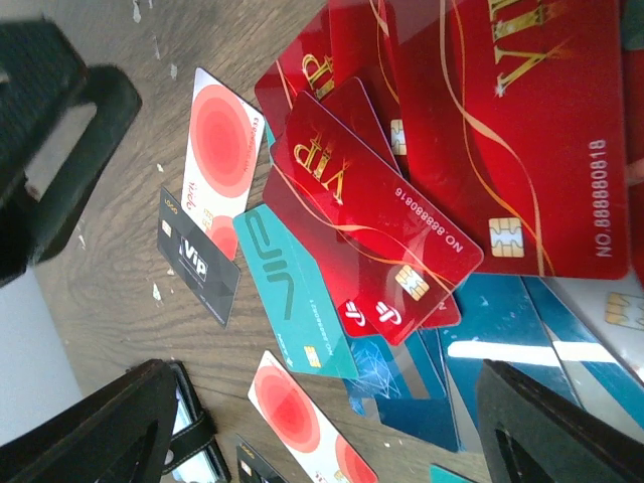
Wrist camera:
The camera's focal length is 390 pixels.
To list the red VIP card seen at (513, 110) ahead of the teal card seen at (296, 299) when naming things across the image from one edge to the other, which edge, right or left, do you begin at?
right
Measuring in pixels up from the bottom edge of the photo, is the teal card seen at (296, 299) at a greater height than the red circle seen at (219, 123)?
no
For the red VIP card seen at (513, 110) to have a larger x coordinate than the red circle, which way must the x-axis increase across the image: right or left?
right
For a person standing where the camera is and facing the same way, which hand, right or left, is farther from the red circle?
right
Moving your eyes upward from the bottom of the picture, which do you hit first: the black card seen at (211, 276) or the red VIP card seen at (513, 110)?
the black card
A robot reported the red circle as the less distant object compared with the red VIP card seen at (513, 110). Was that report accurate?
no
